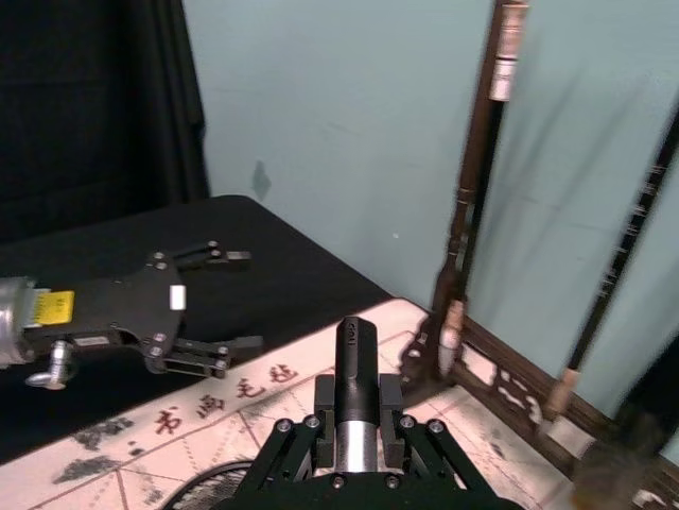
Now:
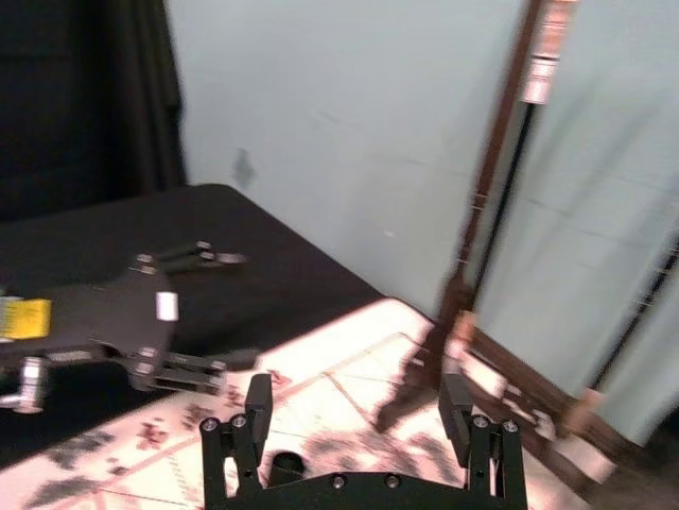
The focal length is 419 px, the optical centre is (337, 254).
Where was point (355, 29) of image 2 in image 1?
[357, 43]
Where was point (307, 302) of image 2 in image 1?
[317, 302]
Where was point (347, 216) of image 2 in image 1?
[356, 220]
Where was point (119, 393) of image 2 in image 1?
[140, 384]
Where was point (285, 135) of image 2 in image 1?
[297, 146]
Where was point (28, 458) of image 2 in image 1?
[57, 440]
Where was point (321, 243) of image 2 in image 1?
[333, 248]
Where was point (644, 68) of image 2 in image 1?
[619, 66]
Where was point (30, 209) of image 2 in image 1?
[66, 223]
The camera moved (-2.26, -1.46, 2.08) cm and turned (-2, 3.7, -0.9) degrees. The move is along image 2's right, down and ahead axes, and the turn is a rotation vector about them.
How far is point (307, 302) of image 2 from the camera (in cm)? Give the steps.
Same point in image 1: (317, 302)
Lens distortion: small
With the camera's turn undone = (317, 302) rotated by (2, -3.7, 0.9) degrees = (289, 287)
Shift in x = 289 − 307 = -18 px
Pixels from centre = 289 − 337 = -48 px
Depth = (focal length × move right − pixels from centre × move ahead) ÷ shift = (419 × (-2.26) − (-48) × 2.08) ÷ (-18) = (-946.94 − (-99.84)) ÷ (-18) = -847.1 ÷ (-18) = 47.1 cm
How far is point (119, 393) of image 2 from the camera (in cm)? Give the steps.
Same point in image 1: (140, 384)
Lens distortion: small
With the camera's turn undone = (140, 384) rotated by (2, -3.7, 0.9) degrees = (106, 369)
Shift in y = 369 − 393 = -24 px
Pixels from centre = 369 − 254 = 115 px
Depth = (focal length × move down − pixels from centre × move ahead) ÷ shift = (419 × (-1.46) − 115 × 2.08) ÷ (-24) = (-611.74 − 239.2) ÷ (-24) = -850.94 ÷ (-24) = 35.5 cm
